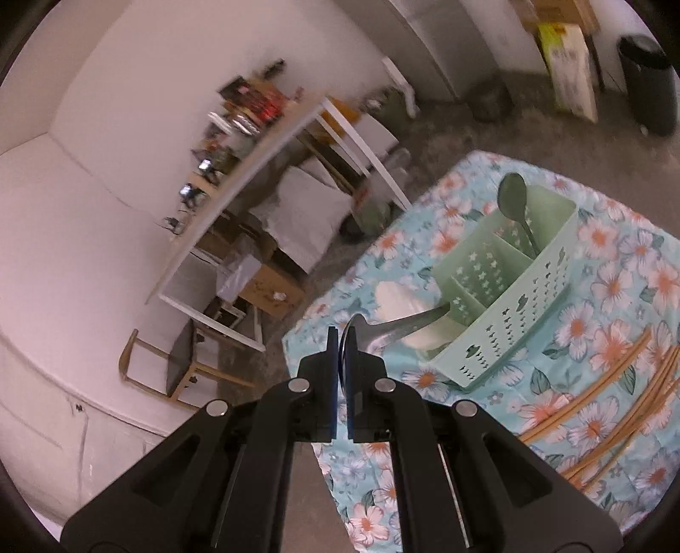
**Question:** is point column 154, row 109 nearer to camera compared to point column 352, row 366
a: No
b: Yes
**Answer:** a

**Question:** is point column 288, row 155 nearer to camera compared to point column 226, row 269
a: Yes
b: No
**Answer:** b

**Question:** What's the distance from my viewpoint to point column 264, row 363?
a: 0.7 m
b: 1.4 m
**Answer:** b

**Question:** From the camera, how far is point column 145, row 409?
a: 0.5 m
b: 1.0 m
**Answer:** b

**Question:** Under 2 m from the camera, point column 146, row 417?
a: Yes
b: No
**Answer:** a

